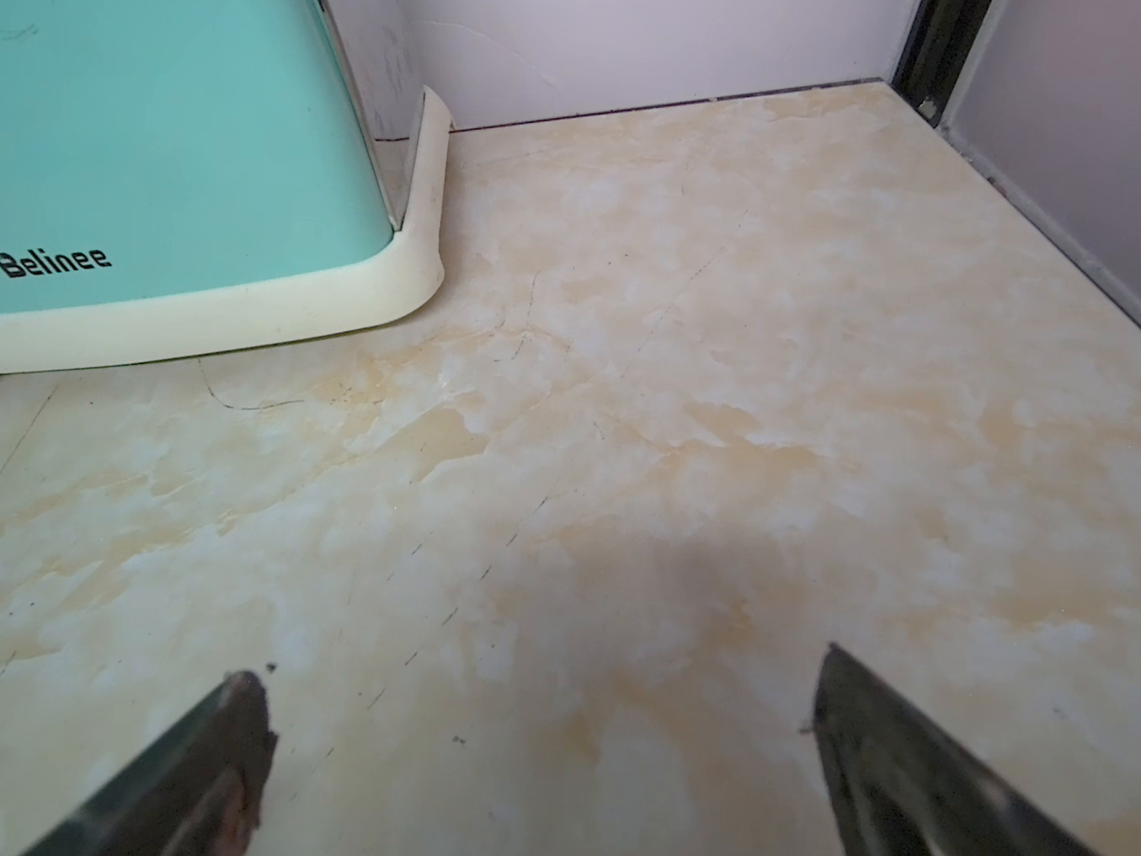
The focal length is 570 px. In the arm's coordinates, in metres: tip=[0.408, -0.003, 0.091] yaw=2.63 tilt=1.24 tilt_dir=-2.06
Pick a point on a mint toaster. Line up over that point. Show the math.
Mint toaster: at (60, 107)
Where the gripper would land: (573, 805)
Gap right in the image: about -0.161 m
Gap up in the image: about 0.160 m
Image right, in the arm's axes = (cos(yaw), sin(yaw)) = (cos(2.63), sin(2.63)) = (-0.872, 0.490)
Image up, in the arm's axes = (-sin(yaw), cos(yaw)) = (-0.490, -0.872)
Move = gap right * image right + gap up * image up = -0.161 * (-0.872, 0.490) + 0.160 * (-0.490, -0.872) = (0.062, -0.218) m
Target = tip + move = (0.408, -0.003) + (0.062, -0.218) = (0.470, -0.221) m
Distance to move = sqrt(0.062^2 + (-0.218)^2) = 0.227 m
Lined up before the move (within 0.02 m)? 0.227 >= 0.02, so no
